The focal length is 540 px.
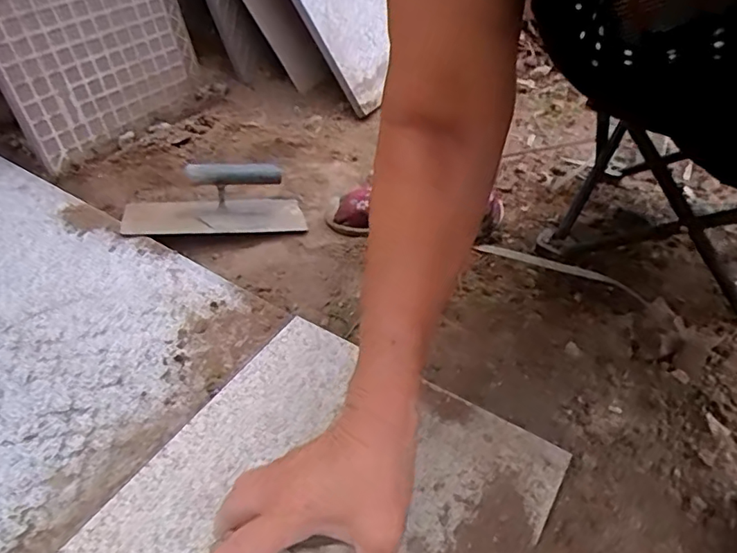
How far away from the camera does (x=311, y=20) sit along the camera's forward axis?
3.033ft

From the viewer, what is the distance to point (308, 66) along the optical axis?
1.10 m

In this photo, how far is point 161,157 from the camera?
87.4cm

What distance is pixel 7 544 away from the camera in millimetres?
412

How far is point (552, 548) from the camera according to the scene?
0.42 m

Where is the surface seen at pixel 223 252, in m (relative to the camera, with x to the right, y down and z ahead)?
(-0.197, -0.032, 0.720)

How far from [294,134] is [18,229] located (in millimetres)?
468

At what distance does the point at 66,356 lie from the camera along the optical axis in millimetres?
543

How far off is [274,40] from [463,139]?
87.0cm

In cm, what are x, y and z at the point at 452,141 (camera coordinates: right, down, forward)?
(5.1, -8.3, 33.4)

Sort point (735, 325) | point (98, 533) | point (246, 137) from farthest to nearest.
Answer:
point (246, 137)
point (735, 325)
point (98, 533)

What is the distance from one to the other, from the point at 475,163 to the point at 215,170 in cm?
47.1

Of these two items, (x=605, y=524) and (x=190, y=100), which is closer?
(x=605, y=524)

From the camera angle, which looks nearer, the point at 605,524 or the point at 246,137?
the point at 605,524

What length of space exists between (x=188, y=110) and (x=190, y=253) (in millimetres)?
405

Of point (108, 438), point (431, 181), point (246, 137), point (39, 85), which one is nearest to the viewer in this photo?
point (431, 181)

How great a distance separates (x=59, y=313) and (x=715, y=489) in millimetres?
662

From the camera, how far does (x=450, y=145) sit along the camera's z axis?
334 mm

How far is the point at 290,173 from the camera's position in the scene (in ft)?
2.83

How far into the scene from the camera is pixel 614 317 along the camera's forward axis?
618 mm

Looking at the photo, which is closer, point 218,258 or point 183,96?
point 218,258

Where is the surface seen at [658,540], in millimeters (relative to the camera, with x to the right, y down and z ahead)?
(232, 211, 446)

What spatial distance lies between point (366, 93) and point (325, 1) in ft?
0.57
